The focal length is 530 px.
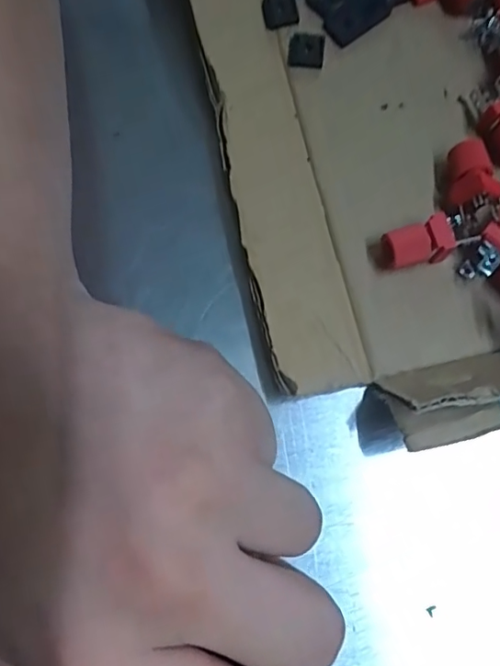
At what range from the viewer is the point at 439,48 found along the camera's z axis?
222mm

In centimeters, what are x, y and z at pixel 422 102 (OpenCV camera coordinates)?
(7.0, -9.4, 21.7)

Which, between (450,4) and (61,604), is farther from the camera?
(450,4)

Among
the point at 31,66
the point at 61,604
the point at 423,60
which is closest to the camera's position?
the point at 61,604

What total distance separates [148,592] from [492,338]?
14.7 cm

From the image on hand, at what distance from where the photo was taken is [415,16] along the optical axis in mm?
226

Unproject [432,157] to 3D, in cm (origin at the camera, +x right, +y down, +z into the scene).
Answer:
(7.2, -7.0, 21.2)

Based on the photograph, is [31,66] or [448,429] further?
[448,429]

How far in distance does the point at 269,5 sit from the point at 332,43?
3.0 cm

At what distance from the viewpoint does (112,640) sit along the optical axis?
10.6cm

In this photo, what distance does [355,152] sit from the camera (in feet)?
0.695

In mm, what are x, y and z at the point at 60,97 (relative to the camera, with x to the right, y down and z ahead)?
(-56, -70, 158)

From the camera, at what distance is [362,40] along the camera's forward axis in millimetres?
221

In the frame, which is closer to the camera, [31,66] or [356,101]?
[31,66]

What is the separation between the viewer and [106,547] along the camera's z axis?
4.21 inches

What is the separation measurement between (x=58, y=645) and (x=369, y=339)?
5.29 inches

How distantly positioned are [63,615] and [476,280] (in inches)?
6.70

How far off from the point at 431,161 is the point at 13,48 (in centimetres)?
15.6

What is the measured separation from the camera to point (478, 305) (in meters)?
0.196

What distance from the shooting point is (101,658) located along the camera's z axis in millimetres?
106

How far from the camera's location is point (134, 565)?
0.346 ft

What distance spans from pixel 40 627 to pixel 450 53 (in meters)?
0.245

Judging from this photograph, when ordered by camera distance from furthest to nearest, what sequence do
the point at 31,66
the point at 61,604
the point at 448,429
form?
the point at 448,429
the point at 31,66
the point at 61,604
